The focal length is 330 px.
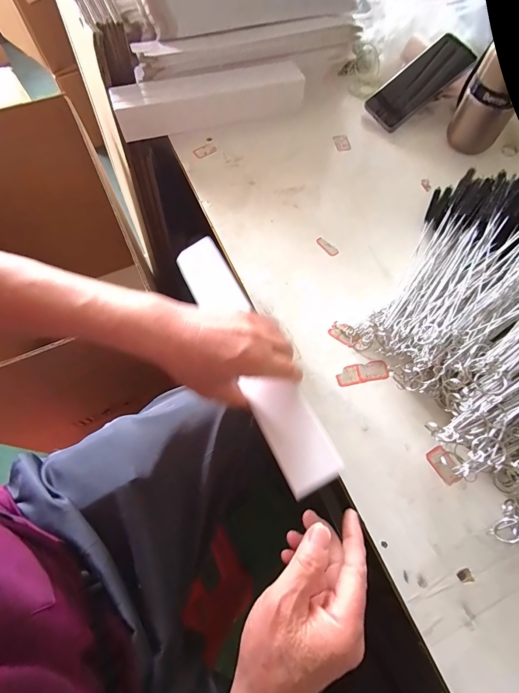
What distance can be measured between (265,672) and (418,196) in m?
0.570

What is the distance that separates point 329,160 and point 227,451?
18.48 inches

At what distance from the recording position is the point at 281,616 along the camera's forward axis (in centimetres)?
23.1

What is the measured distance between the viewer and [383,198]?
0.484 metres

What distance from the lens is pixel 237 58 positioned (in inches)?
20.68

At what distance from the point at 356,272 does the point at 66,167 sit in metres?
0.842

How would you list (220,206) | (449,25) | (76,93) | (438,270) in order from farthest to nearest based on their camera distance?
(76,93), (449,25), (220,206), (438,270)

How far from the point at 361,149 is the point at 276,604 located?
1.993 ft

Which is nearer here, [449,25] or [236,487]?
[236,487]

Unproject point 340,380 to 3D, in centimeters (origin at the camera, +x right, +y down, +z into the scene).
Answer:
(9.4, 4.0, 38.0)

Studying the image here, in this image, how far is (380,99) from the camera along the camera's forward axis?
0.544m

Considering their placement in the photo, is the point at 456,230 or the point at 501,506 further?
the point at 456,230

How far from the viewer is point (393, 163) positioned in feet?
1.710

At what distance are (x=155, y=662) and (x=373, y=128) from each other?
77.3cm

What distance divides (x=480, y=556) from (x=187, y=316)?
0.356 metres

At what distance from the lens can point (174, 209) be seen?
774 mm

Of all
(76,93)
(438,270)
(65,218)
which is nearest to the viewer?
(438,270)

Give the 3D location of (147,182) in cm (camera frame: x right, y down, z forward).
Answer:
(-24.3, -35.4, 70.5)

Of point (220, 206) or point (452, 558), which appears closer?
point (452, 558)

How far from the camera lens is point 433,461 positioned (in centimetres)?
34.2

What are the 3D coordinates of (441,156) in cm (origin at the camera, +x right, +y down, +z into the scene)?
(29.9, -31.2, 53.4)

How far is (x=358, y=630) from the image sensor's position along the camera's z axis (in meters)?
0.229

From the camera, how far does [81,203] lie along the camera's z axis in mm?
953
